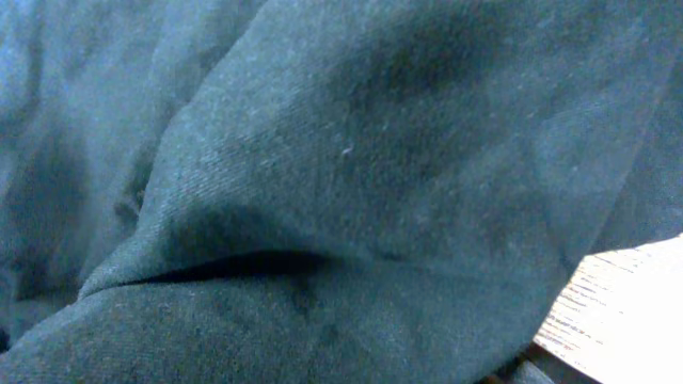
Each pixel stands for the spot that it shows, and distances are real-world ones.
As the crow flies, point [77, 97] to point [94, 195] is fifty-six millimetres.
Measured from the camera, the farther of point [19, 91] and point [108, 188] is point [19, 91].
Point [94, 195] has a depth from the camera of one hundred fifty-eight millimetres.
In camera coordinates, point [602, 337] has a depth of eighty-nine millimetres.
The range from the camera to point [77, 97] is one hundred seventy-four millimetres.
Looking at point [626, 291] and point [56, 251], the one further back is point [56, 251].
